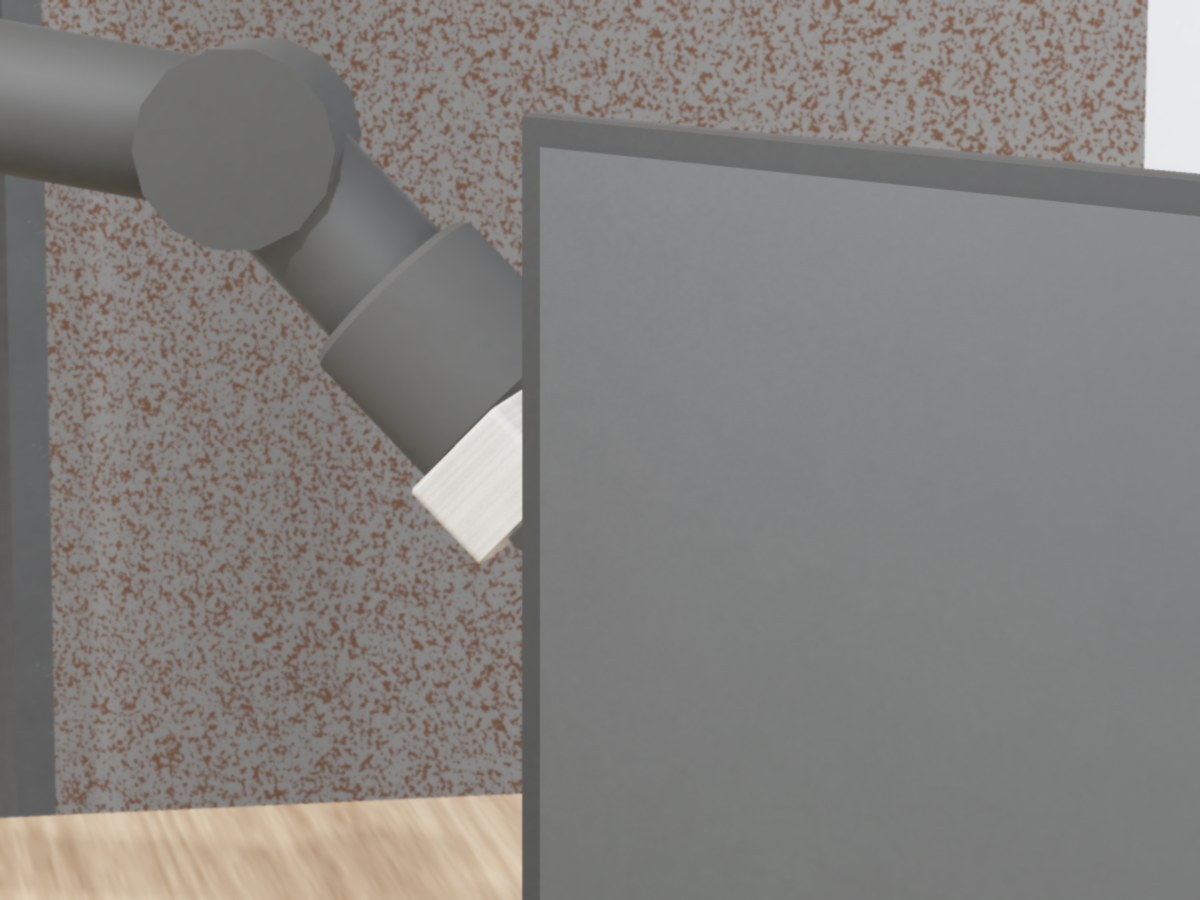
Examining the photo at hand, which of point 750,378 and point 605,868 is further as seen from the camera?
point 605,868

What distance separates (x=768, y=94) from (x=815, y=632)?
2.855 meters

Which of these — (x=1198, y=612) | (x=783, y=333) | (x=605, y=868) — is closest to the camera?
(x=1198, y=612)

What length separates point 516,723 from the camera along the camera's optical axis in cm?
410.9

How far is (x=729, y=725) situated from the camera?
3.548ft

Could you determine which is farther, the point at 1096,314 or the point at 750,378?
the point at 750,378

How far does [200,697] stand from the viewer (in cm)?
429.7

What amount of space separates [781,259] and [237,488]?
3220mm

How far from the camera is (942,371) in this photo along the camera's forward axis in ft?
3.290

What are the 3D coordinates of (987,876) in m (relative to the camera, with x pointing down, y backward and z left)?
(0.106, -1.007, -0.096)

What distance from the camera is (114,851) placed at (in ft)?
6.426

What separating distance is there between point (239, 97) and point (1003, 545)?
447 millimetres

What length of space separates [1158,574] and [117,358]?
340.4cm

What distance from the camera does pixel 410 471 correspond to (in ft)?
13.553

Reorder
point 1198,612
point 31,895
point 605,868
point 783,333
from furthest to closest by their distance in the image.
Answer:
1. point 31,895
2. point 605,868
3. point 783,333
4. point 1198,612

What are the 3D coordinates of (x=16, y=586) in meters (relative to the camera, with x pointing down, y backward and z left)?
(0.116, -3.462, 0.498)

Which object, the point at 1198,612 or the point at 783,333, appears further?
the point at 783,333

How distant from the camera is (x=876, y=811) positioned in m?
1.038

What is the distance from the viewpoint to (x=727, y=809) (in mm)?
1086

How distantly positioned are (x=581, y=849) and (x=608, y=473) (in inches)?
4.29

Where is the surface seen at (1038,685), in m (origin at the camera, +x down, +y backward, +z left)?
(0.057, -0.986, -0.107)

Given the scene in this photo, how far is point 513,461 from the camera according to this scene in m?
1.323

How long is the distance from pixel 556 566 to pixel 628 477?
0.143 ft
